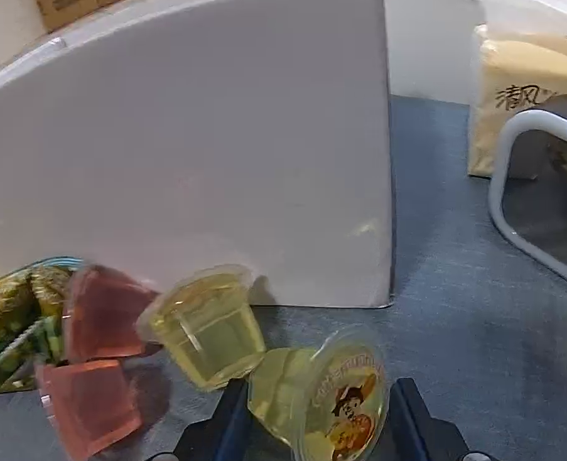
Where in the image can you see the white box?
column 174, row 139
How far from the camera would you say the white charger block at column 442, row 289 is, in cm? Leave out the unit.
Not in the image.
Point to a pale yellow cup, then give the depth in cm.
column 212, row 334, 12.0 cm
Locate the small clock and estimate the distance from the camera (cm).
No small clock visible.
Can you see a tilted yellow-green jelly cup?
Yes.
